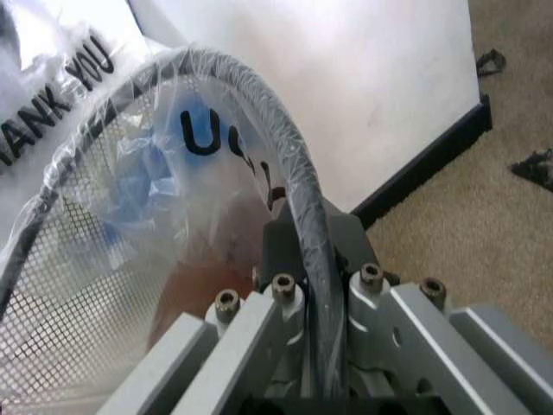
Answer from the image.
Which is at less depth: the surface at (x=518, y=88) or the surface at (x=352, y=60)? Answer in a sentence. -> The surface at (x=352, y=60) is the nearer one.
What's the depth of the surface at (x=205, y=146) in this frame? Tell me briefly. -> Close to 170mm.
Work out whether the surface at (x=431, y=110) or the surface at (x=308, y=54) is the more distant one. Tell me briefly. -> Looks like the surface at (x=431, y=110).
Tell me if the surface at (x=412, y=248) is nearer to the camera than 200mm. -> no
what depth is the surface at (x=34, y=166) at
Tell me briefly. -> Approximately 344mm.
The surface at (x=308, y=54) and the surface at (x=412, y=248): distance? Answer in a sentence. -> They're about 304mm apart.
